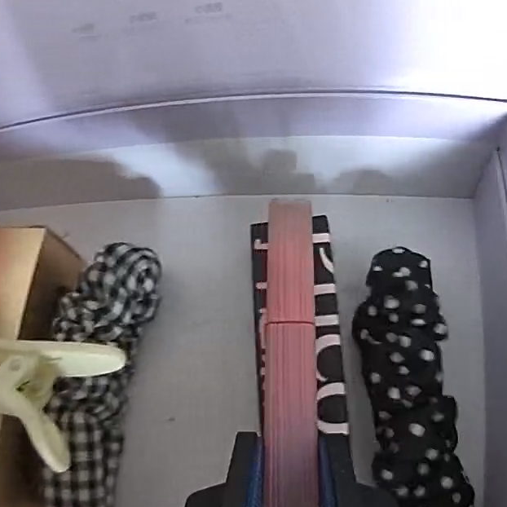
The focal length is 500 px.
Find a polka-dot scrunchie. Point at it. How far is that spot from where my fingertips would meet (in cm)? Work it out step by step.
Where the fingertips would meet: pixel (294, 453), depth ~ 12.9 cm
Polka-dot scrunchie: pixel (411, 377), depth ~ 13.7 cm
Forward = object depth - fingertip depth = 13.7 - 12.9 = 0.8 cm
Right of the fingertips ~ 3.3 cm
Down from the fingertips ~ -1.9 cm
Straight-line distance = sqrt(forward**2 + right**2 + down**2) = sqrt(0.8**2 + 3.3**2 + (-1.9)**2) = 3.9 cm
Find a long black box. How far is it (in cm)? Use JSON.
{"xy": [329, 280], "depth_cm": 14.4}
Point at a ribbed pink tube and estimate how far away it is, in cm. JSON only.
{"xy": [289, 329], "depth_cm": 13.2}
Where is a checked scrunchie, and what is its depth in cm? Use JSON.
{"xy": [116, 294], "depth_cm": 15.2}
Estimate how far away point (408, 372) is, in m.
0.137
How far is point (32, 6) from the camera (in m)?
0.128
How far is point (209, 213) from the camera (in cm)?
18.4
